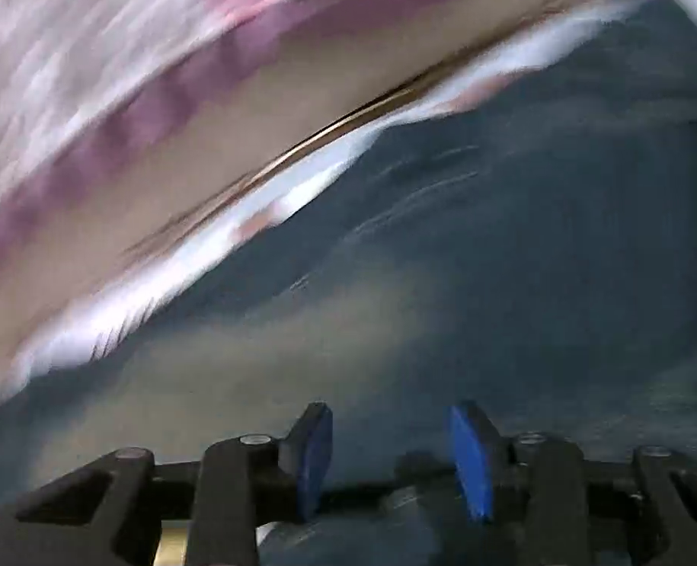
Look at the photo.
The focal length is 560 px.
### How far does the spot at [356, 286] lie from the point of view of this shot? (Unit: centimetres) Number only.
27.5

### How far away does the spot at [292, 401] sit from the point where this was shot? (Unit: centimetres) Number only.
24.7

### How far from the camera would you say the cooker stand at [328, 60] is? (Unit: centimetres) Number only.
Not in this picture

